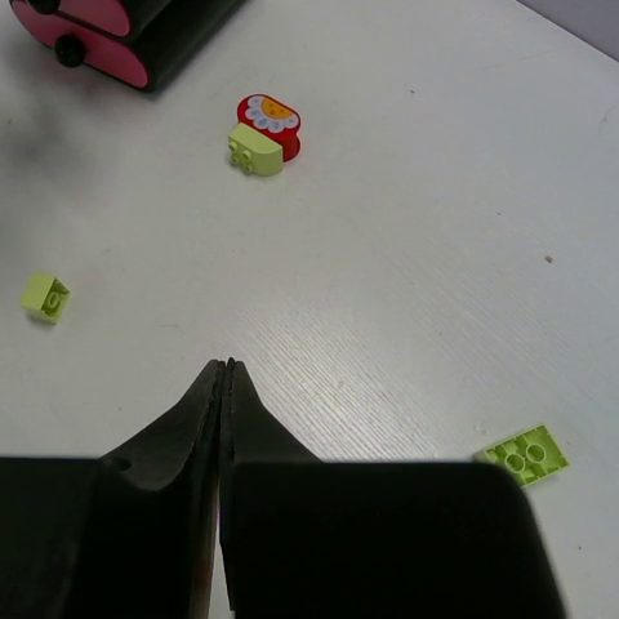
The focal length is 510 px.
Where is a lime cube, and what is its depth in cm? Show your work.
Pixel: (45, 297)
Endpoints: (35, 319), (54, 275)
Apparent size = √((54 − 35)² + (319 − 275)²) = 48 px
Real size ≈ 4.1 cm
Depth = focal length × real size ÷ apparent size = 510 × 4.1 ÷ 48 = 43.6 cm
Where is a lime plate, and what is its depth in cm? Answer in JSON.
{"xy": [525, 454], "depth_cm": 33.9}
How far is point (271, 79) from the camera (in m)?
0.513
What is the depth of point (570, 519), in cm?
34.0
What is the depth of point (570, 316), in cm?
39.3
